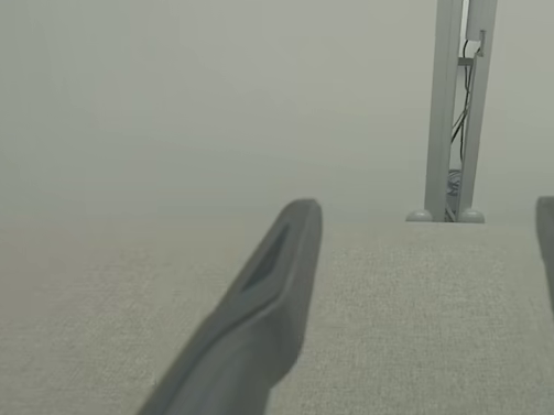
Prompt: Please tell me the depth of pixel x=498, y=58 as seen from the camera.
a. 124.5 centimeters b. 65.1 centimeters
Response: b. 65.1 centimeters

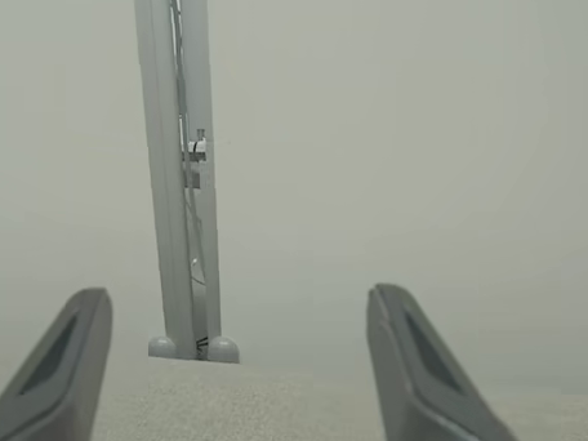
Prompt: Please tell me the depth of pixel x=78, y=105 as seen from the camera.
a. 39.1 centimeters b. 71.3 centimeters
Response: b. 71.3 centimeters

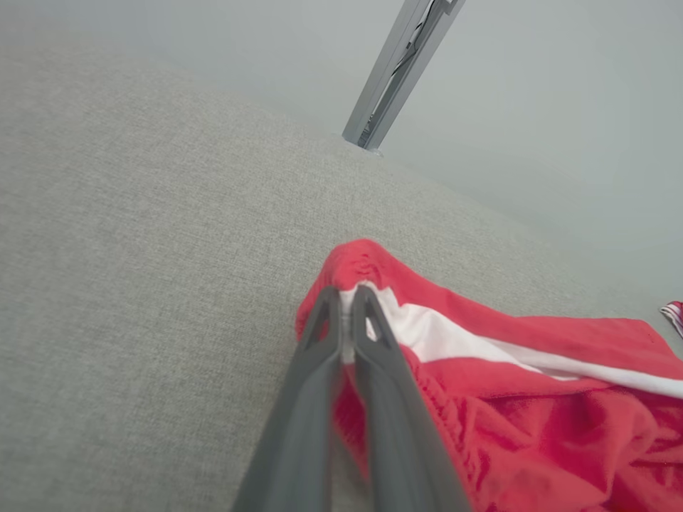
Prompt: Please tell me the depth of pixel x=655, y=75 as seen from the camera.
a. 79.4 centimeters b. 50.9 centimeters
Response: b. 50.9 centimeters

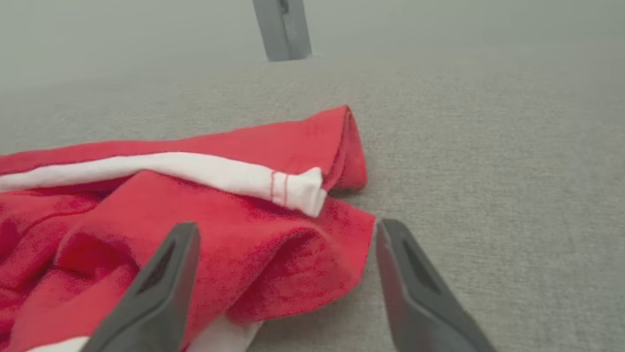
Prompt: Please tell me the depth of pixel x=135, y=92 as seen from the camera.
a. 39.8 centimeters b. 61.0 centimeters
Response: a. 39.8 centimeters

